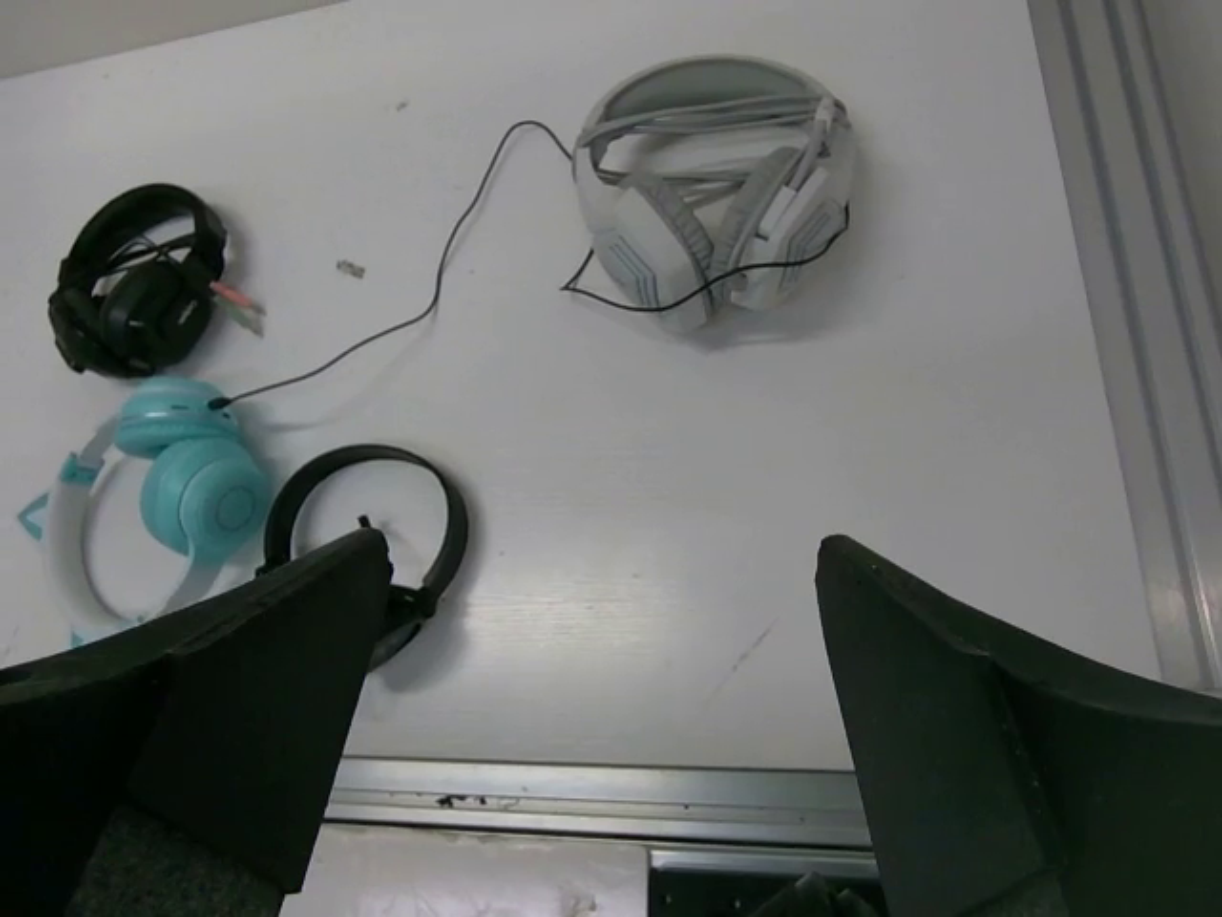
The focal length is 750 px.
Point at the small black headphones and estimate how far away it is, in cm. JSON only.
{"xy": [128, 333], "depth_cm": 58.9}
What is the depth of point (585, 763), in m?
0.48
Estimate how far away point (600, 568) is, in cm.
50.9
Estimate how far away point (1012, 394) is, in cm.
47.9
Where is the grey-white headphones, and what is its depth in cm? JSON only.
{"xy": [787, 211], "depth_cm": 44.1}
